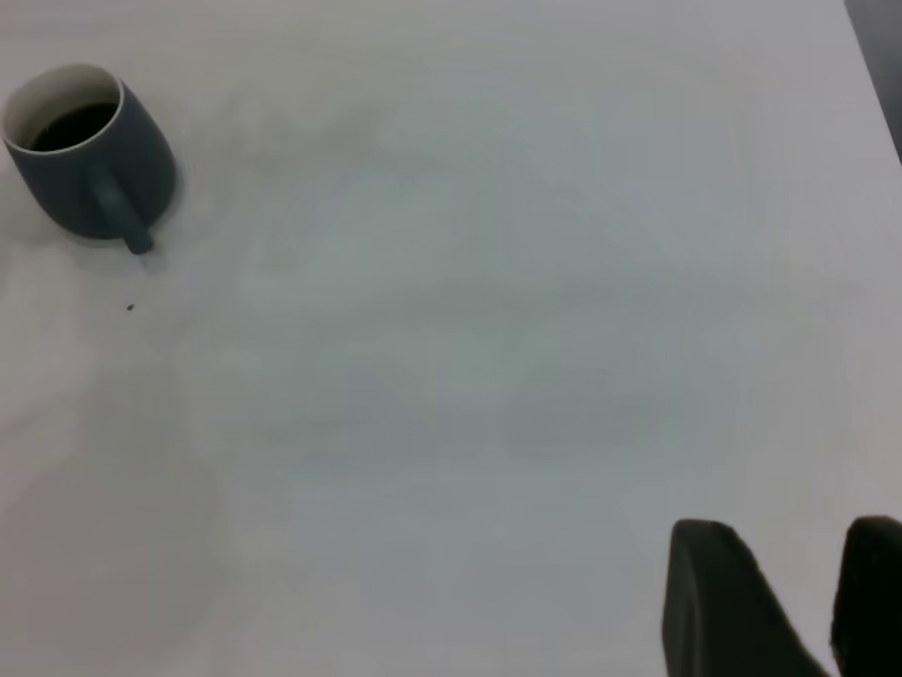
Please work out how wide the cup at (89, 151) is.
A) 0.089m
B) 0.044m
A
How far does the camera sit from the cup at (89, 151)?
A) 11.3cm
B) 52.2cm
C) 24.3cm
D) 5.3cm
B
